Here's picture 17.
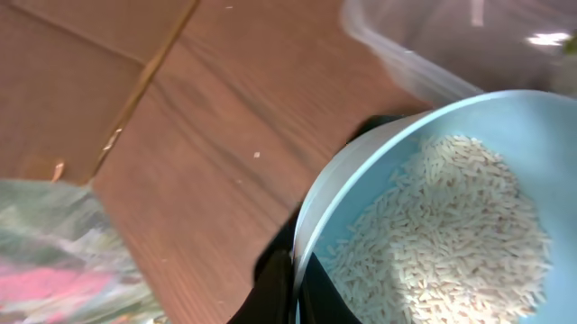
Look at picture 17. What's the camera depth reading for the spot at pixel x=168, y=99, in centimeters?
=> 38.8 centimetres.
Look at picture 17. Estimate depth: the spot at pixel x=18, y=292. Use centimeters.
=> 53.6 centimetres.
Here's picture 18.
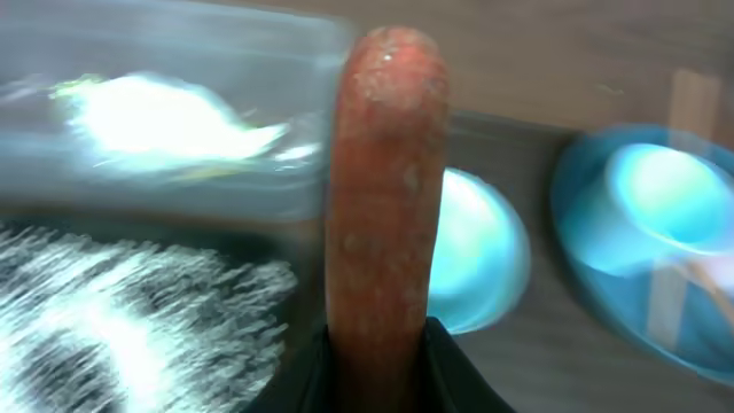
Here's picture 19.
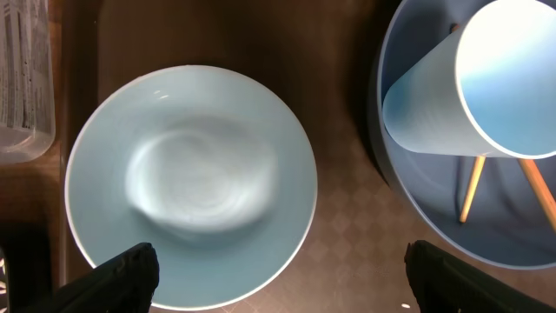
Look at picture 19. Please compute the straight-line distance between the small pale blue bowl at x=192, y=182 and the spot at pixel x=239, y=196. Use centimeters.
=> 3.1 centimetres.
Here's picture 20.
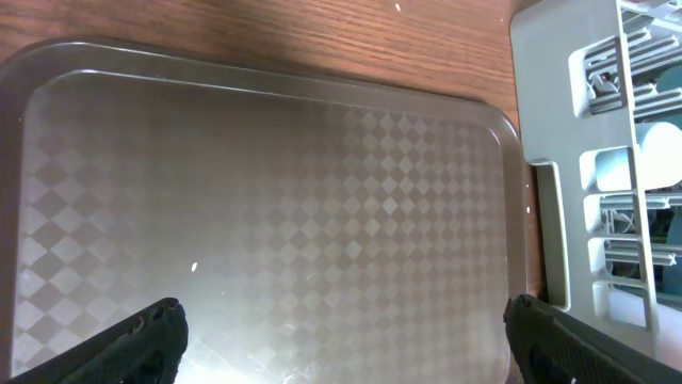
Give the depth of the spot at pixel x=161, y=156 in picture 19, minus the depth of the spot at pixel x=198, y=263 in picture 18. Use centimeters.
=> -9.7 centimetres.
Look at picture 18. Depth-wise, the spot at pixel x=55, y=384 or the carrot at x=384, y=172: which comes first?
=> The carrot at x=384, y=172.
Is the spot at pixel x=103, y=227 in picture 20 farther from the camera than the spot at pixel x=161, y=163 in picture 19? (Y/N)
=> Y.
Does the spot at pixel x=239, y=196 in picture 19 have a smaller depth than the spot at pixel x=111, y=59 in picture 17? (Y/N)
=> Y.
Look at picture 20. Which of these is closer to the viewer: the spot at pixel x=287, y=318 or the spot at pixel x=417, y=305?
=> The spot at pixel x=287, y=318.
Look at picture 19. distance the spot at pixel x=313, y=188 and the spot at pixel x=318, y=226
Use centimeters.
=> 5.6 centimetres.
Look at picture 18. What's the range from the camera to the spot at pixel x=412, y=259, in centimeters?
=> 7.8 centimetres.
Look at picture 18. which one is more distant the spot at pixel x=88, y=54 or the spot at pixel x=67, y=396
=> The spot at pixel x=88, y=54.
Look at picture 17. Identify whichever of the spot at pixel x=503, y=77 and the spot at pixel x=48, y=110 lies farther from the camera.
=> The spot at pixel x=48, y=110.
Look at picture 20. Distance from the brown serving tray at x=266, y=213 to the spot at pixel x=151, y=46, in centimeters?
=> 13.5 centimetres.
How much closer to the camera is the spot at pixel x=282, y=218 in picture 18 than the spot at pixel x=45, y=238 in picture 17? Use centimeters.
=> 19.7 centimetres.
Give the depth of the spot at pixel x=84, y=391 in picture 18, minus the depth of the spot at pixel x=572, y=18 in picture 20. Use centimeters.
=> -9.0 centimetres.
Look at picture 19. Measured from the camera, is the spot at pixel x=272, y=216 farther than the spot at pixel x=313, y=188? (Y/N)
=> Y.
